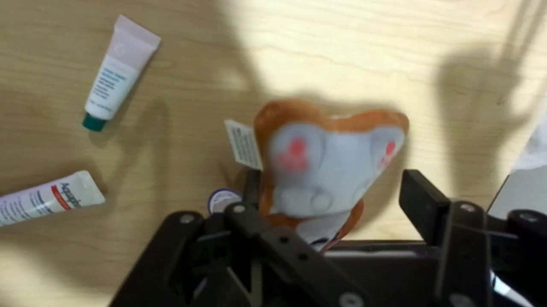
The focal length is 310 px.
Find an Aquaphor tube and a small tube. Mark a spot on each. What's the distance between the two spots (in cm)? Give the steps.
Aquaphor tube: at (51, 198), depth ≈ 20.3 cm
Small tube: at (116, 76), depth ≈ 18.6 cm
Gap in the image plane ≈ 8.9 cm
Depth gap = 20.3 - 18.6 = 1.7 cm
Straight-line distance = sqrt(gap in the image plane^2 + depth gap^2) = sqrt(8.9^2 + 1.7^2) = 9.1 cm
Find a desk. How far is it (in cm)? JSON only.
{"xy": [324, 51], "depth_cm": 21.8}
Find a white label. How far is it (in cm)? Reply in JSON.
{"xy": [243, 143], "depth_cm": 22.6}
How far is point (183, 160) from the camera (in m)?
0.228
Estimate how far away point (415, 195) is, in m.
0.150
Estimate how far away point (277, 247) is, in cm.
9.0
